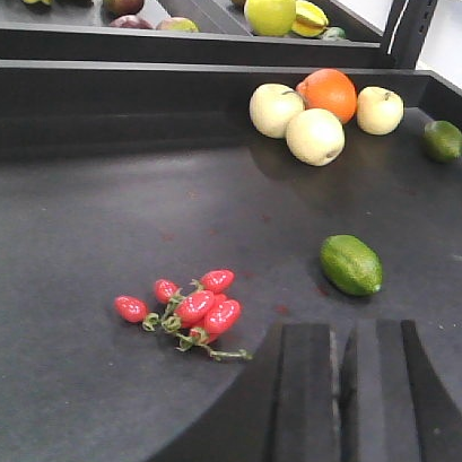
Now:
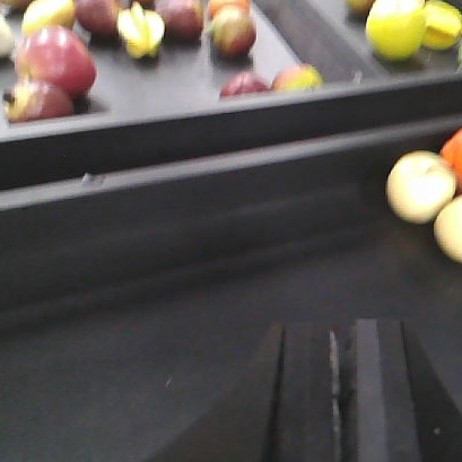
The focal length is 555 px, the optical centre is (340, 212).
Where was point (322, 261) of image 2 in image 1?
[189, 152]
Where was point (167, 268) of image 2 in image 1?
[49, 142]
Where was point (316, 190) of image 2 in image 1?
[189, 108]
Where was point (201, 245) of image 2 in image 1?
[82, 131]
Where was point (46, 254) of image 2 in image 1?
out of view
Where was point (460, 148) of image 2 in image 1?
[309, 83]
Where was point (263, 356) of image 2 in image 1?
on the gripper
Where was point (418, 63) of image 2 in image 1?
hidden
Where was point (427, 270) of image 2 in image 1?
[277, 166]
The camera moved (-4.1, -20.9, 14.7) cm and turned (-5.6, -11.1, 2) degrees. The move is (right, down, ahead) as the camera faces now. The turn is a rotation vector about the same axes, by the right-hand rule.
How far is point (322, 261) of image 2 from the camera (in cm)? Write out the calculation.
Same point in image 1: (189, 152)
Lens distortion: small
Without the rotation = (189, 152) rotated by (5.6, 11.1, -2) degrees = (296, 103)
Disparity in y = 103 - 261 = -158 px
Pixels from centre = 103 - 212 = -109 px
Depth = (focal length * move down - pixels from centre * move ahead) / disparity = (555 * (-20.9) - (-109) * 14.7) / (-158) = (-11599.5 - (-1602.3)) / (-158) = -9997.2 / (-158) = 63.3 cm
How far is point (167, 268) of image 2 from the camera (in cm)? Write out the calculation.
Same point in image 1: (49, 142)
Lens distortion: small
Without the rotation = (49, 142) rotated by (5.6, 11.1, -2) degrees = (169, 101)
Disparity in y = 101 - 268 = -167 px
Pixels from centre = 101 - 212 = -111 px
Depth = (focal length * move down - pixels from centre * move ahead) / disparity = (555 * (-20.9) - (-111) * 14.7) / (-167) = (-11599.5 - (-1631.7)) / (-167) = -9967.8 / (-167) = 59.7 cm
